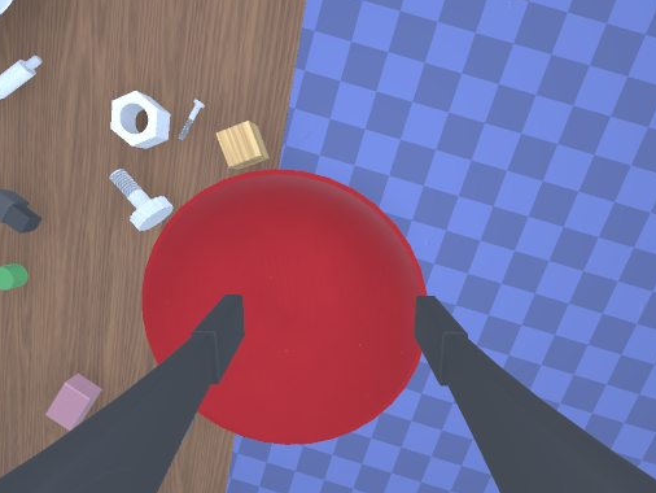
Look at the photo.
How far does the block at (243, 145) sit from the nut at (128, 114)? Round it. 9cm
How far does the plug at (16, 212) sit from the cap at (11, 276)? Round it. 5cm
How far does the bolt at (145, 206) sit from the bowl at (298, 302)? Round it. 13cm
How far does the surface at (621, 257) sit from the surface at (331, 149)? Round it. 23cm
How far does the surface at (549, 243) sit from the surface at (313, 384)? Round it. 20cm
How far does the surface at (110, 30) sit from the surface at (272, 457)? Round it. 36cm
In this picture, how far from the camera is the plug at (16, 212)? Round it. 25cm
